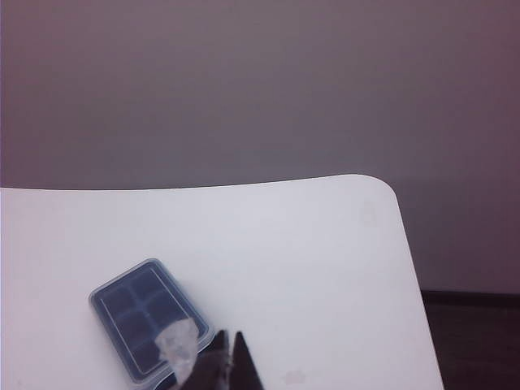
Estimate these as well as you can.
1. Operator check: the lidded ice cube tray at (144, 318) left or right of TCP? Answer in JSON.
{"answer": "left"}
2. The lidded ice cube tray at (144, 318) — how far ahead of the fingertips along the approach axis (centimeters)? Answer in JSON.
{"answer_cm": 13.9}
